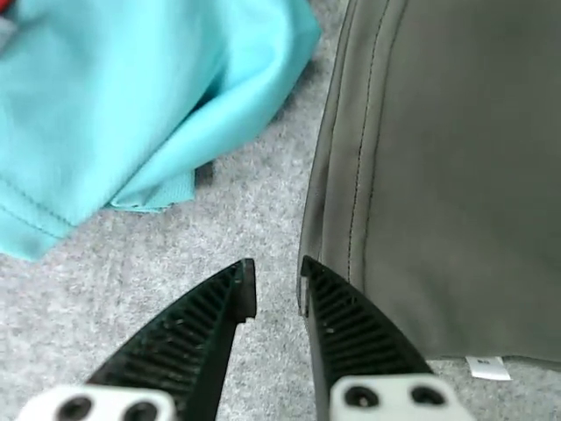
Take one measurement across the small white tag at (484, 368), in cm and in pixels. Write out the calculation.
True size ~ 1.6 cm
Opposite edges: (470, 368), (506, 368)
Size in pixels = 506 - 470 = 36 px
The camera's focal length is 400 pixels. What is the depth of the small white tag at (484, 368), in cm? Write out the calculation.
Distance from the camera = focal length * true size / size in pixels = 400 * 1.6 / 36 = 17.8 cm
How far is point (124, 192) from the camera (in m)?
0.134
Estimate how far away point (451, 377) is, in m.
0.190
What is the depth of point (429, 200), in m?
0.171
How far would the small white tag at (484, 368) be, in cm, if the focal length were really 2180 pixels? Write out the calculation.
Distance from the camera = focal length * true size / size in pixels = 2180 * 1.6 / 36 = 96.9 cm
